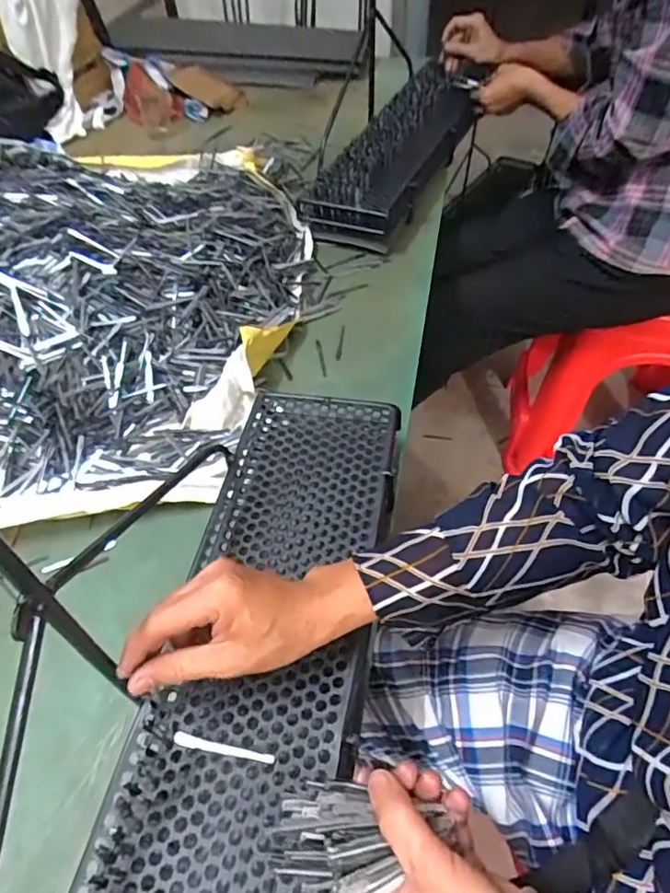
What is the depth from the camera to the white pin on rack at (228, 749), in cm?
36.9
